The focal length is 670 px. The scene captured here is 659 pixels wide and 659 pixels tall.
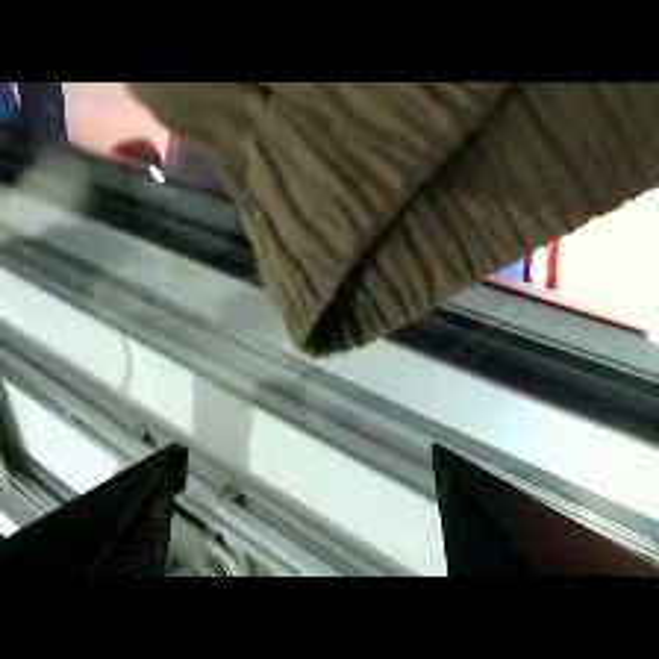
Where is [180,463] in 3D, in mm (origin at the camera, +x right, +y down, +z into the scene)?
(-26, 24, 166)

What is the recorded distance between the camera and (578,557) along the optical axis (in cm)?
10.8

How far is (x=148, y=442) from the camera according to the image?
1.345 ft

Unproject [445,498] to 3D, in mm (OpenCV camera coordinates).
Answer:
(36, 30, 153)

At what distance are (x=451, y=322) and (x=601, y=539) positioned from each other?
122 mm

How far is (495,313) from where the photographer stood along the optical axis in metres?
0.216

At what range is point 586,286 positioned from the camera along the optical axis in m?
0.192

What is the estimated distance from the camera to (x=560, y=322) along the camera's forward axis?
0.668 feet

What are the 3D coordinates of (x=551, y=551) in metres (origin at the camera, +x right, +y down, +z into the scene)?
(0.043, 0.030, 0.110)

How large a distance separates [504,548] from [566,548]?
0.013 m

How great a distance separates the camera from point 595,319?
0.196m

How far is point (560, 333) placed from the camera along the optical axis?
205 millimetres

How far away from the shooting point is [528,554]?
0.369 ft

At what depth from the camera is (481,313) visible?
0.720 ft

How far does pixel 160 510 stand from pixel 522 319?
129 millimetres

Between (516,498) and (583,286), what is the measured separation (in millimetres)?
87
